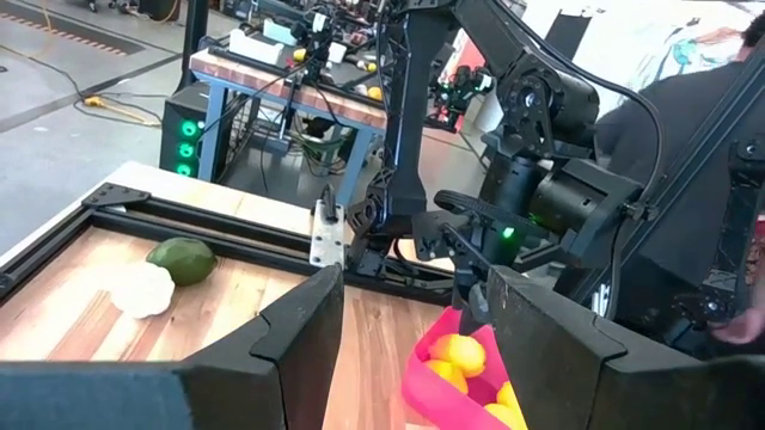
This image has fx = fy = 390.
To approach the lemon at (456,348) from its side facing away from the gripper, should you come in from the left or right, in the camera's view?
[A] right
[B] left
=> [A] right
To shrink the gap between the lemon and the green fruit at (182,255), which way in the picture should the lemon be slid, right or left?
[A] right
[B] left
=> [B] left
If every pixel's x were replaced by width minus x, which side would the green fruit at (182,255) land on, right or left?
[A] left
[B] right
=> [B] right
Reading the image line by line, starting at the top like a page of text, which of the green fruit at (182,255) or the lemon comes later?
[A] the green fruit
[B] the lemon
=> [B] the lemon
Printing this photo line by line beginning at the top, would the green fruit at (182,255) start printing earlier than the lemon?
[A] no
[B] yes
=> [B] yes
